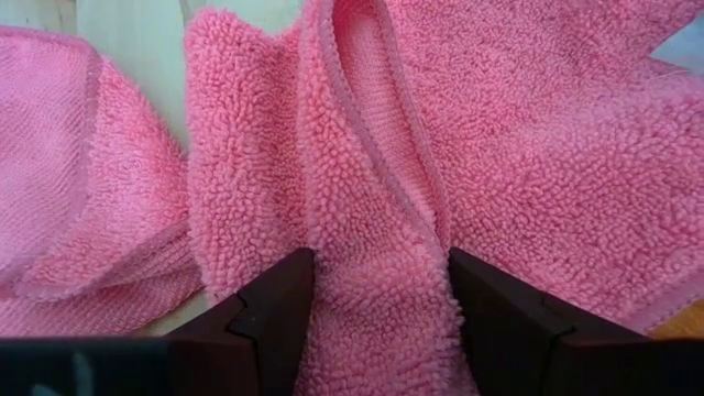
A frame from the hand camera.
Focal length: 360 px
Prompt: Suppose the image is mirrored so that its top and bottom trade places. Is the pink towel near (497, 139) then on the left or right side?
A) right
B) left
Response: A

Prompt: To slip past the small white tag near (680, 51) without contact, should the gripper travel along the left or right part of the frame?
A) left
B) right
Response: A

